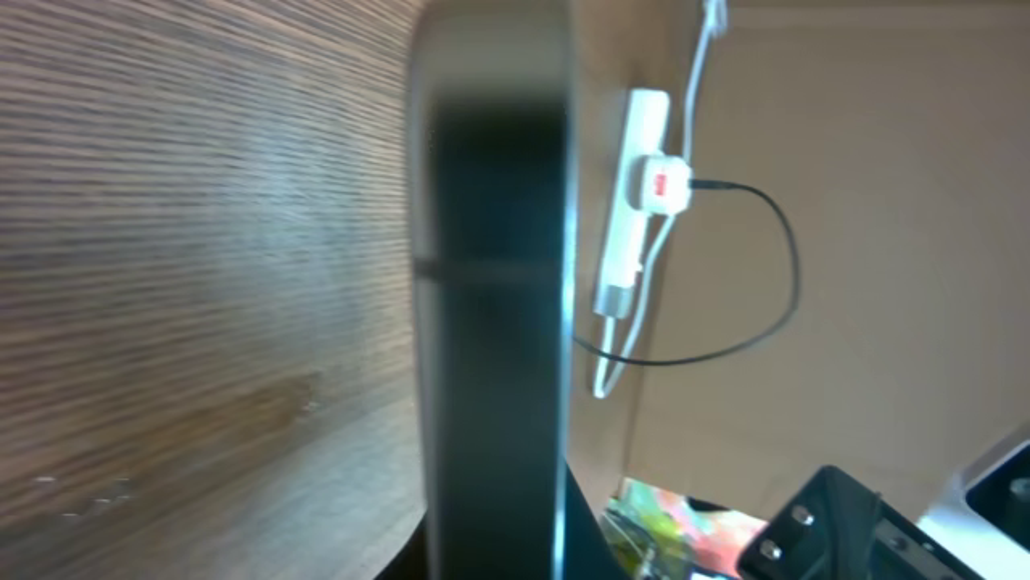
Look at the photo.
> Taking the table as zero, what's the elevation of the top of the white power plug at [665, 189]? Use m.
0.057 m
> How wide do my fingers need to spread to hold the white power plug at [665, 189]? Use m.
0.039 m
